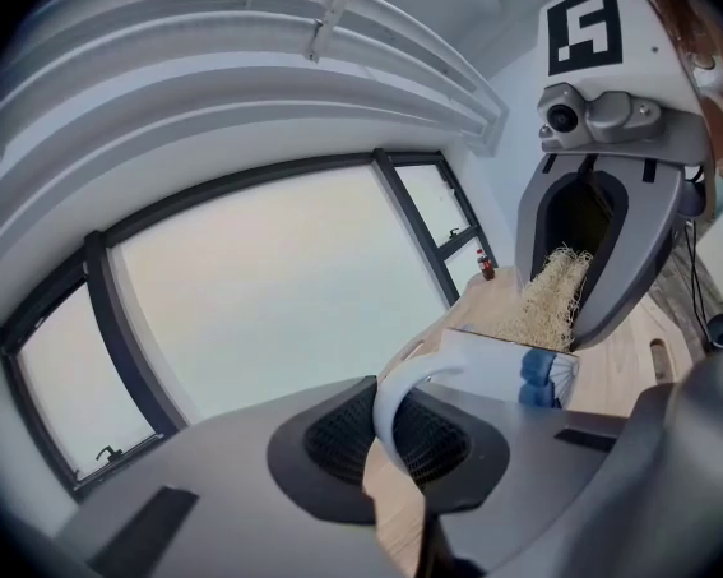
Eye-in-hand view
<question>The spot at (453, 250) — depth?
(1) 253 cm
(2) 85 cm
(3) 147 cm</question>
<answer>(3) 147 cm</answer>
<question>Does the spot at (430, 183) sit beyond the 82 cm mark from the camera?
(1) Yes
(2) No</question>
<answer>(1) Yes</answer>
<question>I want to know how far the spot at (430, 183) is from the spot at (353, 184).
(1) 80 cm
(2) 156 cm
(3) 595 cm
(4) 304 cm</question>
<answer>(1) 80 cm</answer>
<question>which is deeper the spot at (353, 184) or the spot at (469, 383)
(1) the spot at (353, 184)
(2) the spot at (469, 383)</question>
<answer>(1) the spot at (353, 184)</answer>
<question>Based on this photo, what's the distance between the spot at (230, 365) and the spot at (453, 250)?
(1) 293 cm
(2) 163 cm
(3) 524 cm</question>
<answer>(2) 163 cm</answer>
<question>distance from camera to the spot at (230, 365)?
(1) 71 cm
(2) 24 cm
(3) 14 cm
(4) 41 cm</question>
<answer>(1) 71 cm</answer>
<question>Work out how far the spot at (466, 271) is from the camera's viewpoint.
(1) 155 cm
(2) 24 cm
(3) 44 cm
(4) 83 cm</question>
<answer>(1) 155 cm</answer>
